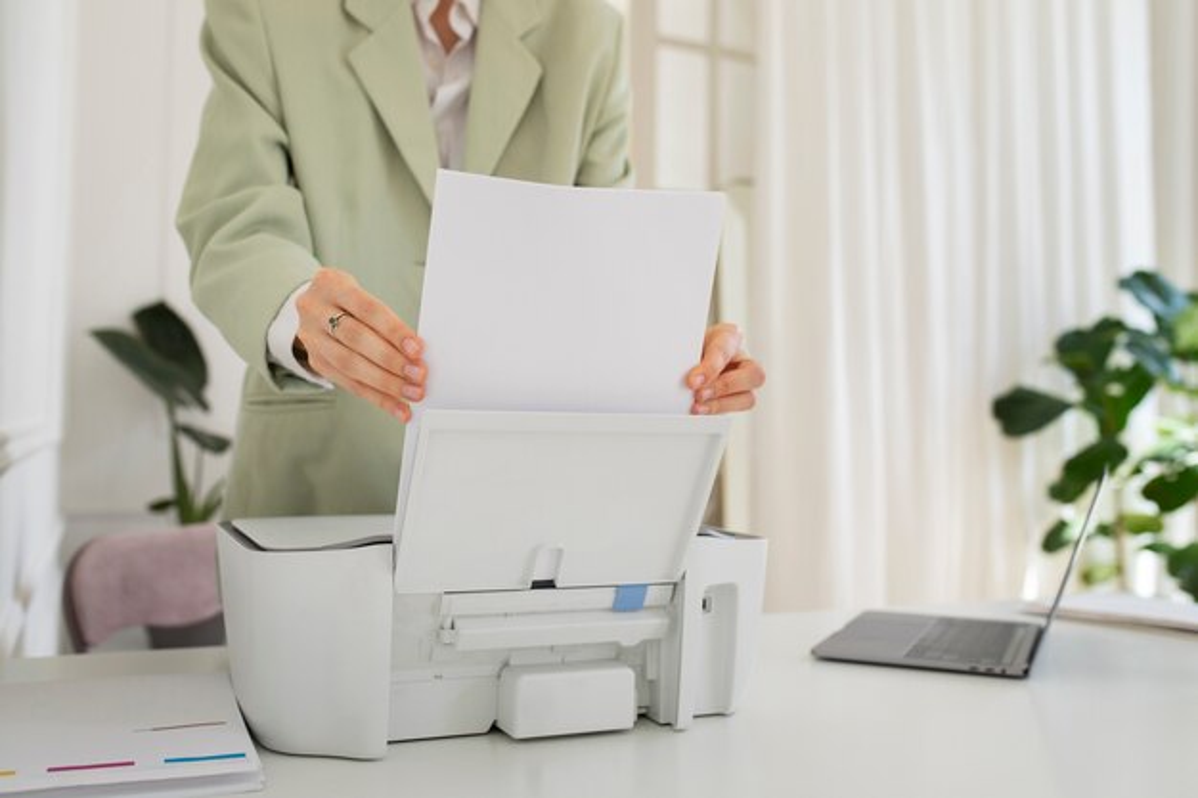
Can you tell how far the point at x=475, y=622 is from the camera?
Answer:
1152 mm
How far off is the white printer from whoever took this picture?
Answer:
1150 mm
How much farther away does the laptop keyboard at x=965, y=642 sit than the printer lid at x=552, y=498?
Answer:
370 mm
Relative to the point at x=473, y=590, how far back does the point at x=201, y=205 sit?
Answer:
299 mm
